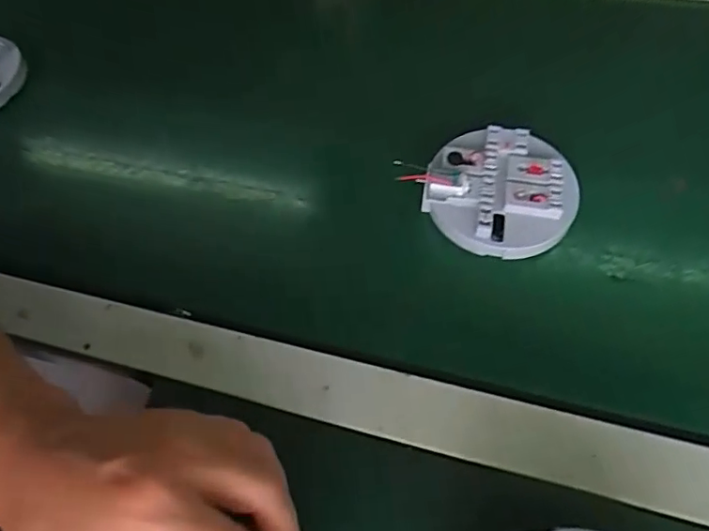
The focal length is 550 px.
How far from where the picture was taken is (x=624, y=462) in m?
0.315

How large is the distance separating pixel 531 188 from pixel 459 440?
0.177 metres

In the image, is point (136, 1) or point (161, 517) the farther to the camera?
point (136, 1)

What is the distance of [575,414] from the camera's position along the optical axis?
0.330 metres

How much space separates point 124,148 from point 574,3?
709 millimetres

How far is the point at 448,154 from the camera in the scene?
1.327ft

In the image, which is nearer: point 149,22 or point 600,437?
point 600,437

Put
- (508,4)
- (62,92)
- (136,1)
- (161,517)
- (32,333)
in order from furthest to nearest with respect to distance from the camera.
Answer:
1. (62,92)
2. (136,1)
3. (508,4)
4. (32,333)
5. (161,517)

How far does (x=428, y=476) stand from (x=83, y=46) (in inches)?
28.06

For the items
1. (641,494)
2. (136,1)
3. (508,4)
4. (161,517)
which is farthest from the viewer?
(136,1)

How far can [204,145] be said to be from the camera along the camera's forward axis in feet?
2.837

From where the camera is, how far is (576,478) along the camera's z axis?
0.314 meters

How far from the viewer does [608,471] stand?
0.314 meters

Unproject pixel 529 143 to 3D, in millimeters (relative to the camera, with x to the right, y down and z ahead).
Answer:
(127, -90, 405)

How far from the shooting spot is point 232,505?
26.6 cm

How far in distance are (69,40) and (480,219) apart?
0.663 meters

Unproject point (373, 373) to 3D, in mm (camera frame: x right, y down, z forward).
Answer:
(11, 65, 342)

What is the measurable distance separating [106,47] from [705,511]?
816mm

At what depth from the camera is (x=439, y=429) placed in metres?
0.326

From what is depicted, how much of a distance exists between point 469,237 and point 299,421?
0.163 m

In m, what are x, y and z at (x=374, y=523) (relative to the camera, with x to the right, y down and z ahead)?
(0.011, 0.151, 0.339)

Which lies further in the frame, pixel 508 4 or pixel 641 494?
pixel 508 4

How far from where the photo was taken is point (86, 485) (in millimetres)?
244
